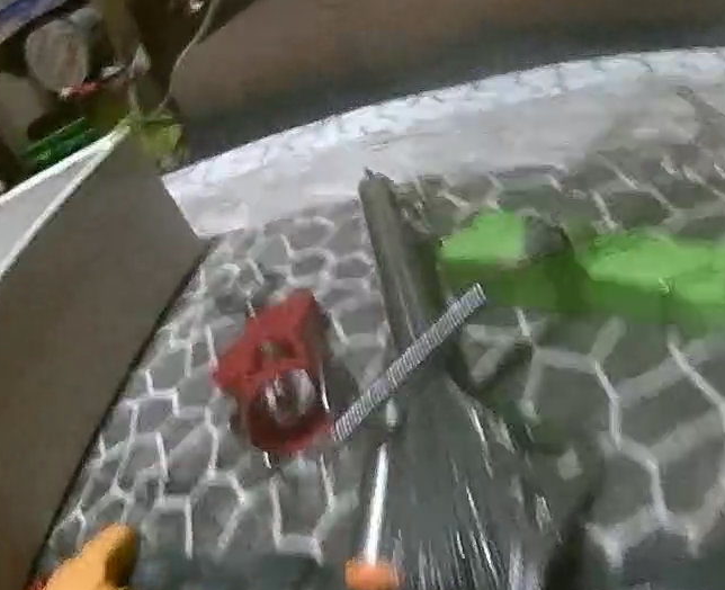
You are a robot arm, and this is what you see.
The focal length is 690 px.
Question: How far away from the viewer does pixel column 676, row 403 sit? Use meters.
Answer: 0.209

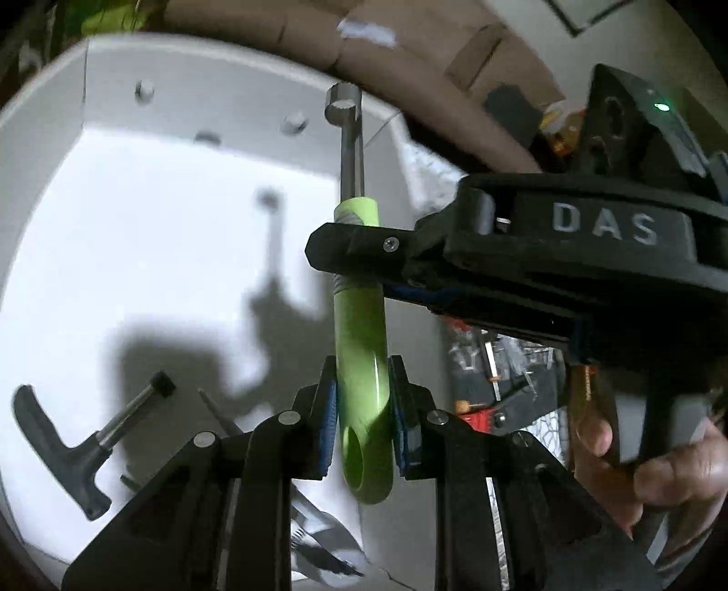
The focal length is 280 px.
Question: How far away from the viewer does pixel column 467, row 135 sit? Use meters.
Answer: 0.874

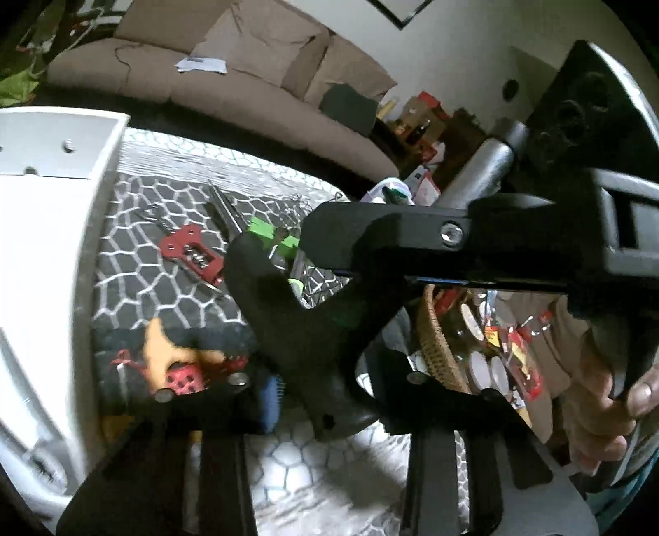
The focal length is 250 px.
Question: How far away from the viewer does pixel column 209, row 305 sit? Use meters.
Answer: 0.258

